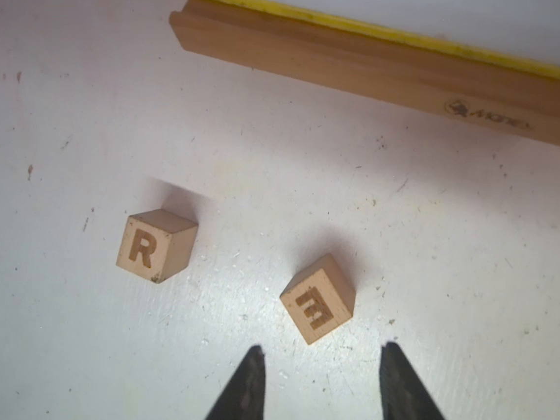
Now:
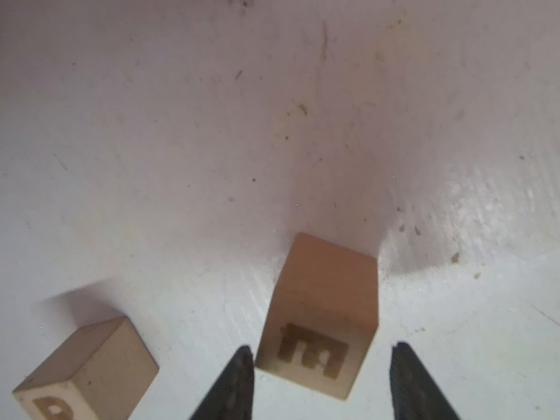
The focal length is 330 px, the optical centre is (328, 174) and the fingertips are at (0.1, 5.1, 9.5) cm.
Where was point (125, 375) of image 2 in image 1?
[181, 255]
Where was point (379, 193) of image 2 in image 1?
[379, 264]
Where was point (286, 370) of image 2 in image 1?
[294, 309]
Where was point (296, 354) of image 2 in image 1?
[305, 304]
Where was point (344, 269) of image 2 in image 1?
[343, 286]
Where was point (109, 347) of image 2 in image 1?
[187, 233]
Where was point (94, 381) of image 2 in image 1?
[174, 245]
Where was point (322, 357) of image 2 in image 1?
[316, 314]
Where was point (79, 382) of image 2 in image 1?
[172, 239]
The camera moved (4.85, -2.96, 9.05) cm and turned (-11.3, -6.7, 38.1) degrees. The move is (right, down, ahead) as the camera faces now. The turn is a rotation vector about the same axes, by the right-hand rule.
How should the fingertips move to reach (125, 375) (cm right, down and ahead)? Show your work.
Same point in image 1: (181, 255)
Lens distortion: small
Without the rotation = (181, 255) rotated by (11.3, 6.7, -38.1) degrees = (282, 246)
Disparity in x = 282 - 125 = 157 px
Pixels from centre = 282 - 328 = -46 px
Depth = (focal length * move right - pixels from centre * move ahead) / disparity = (330 * 4.85 - (-46) * 9.05) / 157 = (1600.5 - (-416.3)) / 157 = 2016.8 / 157 = 12.8 cm
Right of the camera: about -7.8 cm
Down from the camera: about 7.2 cm
Offset = (right, down, depth) - fingertips = (-7.8, 7.2, 12.8) - (0.1, 5.1, 9.5) = (-7.9, 2.1, 3.3) cm
Between the fingers? no
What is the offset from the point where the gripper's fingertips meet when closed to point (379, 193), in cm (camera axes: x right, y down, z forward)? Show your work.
Same point in image 1: (379, 264)
Lens distortion: small, but non-square pixels can throw off triangulation
Estimated depth: about 10.8 cm
Right of the camera = (x - centre x) * depth / focal length = (379 - 328) * 10.8 / 330 = 1.7 cm
Down from the camera = (y - centre y) * depth / focal length = (193 - 174) * 10.8 / 330 = 0.6 cm
Offset = (right, down, depth) - fingertips = (1.7, 0.6, 10.8) - (0.1, 5.1, 9.5) = (1.6, -4.5, 1.3) cm
Between the fingers? no
